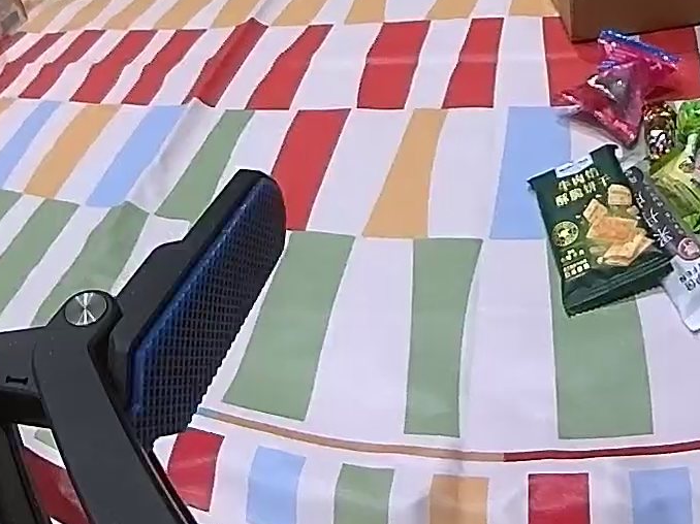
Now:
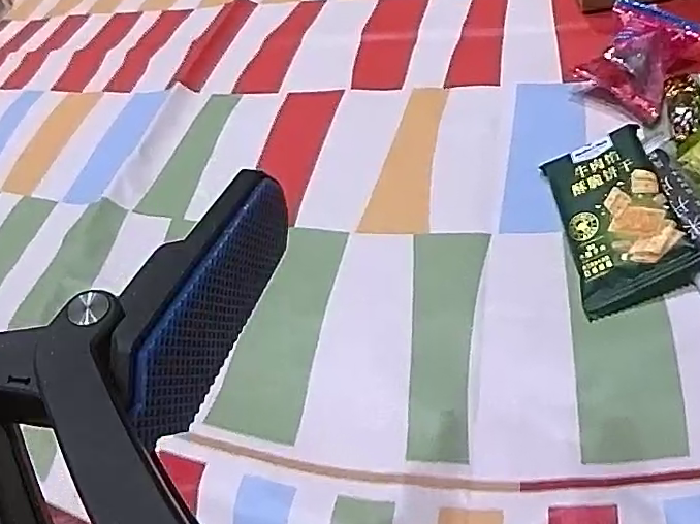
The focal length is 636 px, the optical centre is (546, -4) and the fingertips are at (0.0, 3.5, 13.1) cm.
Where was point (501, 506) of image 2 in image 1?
[487, 474]
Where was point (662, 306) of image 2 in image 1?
[633, 305]
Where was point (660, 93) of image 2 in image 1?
[638, 117]
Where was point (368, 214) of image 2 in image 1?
[372, 220]
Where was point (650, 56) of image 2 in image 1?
[631, 83]
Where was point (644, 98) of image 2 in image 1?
[624, 121]
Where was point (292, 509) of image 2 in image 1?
[301, 476]
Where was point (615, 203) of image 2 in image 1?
[593, 214]
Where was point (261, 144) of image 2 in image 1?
[273, 157]
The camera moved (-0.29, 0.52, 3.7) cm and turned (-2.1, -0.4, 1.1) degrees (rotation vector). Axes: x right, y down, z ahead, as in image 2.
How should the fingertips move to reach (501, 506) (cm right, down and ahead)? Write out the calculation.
Match in image 1: (487, 474)
Lens distortion: too large to triangulate
Depth ≈ 16.3 cm
Right of the camera ≈ -1.5 cm
Down from the camera ≈ 17.3 cm
From the fingertips = (right, down, depth) − fingertips = (-1.5, 17.3, 16.3) − (0.0, 3.5, 13.1) = (-1.5, 13.8, 3.2) cm
If I closed now, would that point be between the fingertips? no
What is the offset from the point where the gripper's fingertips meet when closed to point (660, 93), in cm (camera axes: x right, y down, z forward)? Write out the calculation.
Match in image 1: (638, 117)
Lens distortion: small
With the camera's turn undone = (638, 117) rotated by (2.1, 0.4, -1.1) degrees = (644, 91)
Shift in x = 644 − 660 = -16 px
Pixels from centre = 644 − 546 = 98 px
Depth = (focal length × move right − pixels from centre × move ahead) / shift = (636 × (-0.29) − 98 × 3.7) / (-16) = (-184.44 − 362.6) / (-16) = -547.04 / (-16) = 34.2 cm
Right of the camera = (x − centre x) × depth / focal length = (660 − 546) × 34.2 / 636 = 6.1 cm
Down from the camera = (y − centre y) × depth / focal length = (93 − (-4)) × 34.2 / 636 = 5.2 cm
From the fingertips = (right, down, depth) − fingertips = (6.1, 5.2, 34.2) − (0.0, 3.5, 13.1) = (6.1, 1.7, 21.1) cm
If I closed now, would that point be between the fingertips? no
